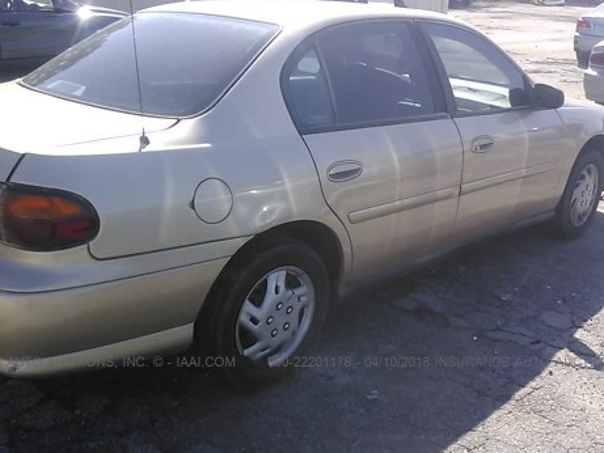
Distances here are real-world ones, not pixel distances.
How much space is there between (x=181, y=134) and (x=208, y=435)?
117cm

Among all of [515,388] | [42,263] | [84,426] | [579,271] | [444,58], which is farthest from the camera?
[579,271]

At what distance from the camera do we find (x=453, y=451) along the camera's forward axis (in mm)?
2884

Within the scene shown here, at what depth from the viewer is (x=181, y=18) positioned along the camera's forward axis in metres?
3.55

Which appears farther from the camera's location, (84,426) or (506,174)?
(506,174)

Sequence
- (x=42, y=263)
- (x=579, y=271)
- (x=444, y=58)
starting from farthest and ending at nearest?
(x=579, y=271) → (x=444, y=58) → (x=42, y=263)

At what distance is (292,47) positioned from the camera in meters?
3.13

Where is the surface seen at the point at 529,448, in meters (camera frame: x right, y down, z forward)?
(0.89, 0.87, 2.93)

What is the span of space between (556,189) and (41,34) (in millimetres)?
6875

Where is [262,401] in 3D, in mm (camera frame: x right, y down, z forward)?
(-168, 741, 3091)

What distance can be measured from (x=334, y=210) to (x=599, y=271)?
7.69ft

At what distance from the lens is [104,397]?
301 centimetres

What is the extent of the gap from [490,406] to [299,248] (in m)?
1.07

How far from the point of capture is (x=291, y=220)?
296cm

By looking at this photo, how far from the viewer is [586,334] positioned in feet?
12.7

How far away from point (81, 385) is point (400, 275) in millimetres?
1666

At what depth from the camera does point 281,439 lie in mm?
2852

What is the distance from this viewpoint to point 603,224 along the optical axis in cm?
563

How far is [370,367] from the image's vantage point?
11.2 ft

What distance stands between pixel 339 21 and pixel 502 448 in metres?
1.99

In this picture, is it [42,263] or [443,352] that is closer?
[42,263]

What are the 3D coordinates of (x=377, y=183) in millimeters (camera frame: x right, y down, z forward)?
(345, -195, 3330)

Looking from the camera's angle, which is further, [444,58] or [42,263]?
[444,58]
